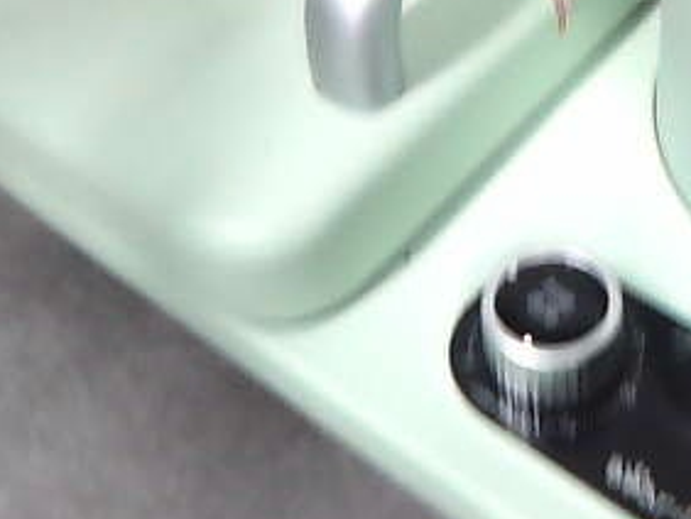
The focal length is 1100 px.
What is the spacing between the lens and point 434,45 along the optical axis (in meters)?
0.286

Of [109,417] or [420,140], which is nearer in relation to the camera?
[420,140]

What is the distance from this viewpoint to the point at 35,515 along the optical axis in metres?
0.330

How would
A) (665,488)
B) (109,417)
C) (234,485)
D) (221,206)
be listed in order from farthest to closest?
(109,417), (234,485), (221,206), (665,488)

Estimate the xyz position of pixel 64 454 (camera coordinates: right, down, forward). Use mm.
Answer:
(-84, 59, 341)

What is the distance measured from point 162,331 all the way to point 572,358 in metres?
0.162

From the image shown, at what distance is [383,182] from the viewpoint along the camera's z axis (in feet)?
0.903

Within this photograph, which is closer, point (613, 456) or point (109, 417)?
point (613, 456)

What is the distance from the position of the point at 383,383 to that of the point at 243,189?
0.192 ft

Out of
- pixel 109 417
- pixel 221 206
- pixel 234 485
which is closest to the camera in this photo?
pixel 221 206

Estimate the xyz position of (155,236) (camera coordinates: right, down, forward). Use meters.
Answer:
(-0.048, -0.006, 0.286)

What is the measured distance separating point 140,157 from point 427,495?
112 mm

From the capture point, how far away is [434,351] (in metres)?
0.273

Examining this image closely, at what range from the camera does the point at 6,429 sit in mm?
351

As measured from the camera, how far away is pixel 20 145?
31.3cm

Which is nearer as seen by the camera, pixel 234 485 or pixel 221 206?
pixel 221 206

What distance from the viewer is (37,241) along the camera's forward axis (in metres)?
0.397

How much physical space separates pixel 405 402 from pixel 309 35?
9.2cm

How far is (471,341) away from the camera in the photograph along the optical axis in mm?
270

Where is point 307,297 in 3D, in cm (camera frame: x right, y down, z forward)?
(-0.9, 1.0, 27.7)

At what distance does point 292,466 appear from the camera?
32.3 cm

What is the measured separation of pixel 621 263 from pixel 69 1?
0.174m

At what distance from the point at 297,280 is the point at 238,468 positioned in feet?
0.264
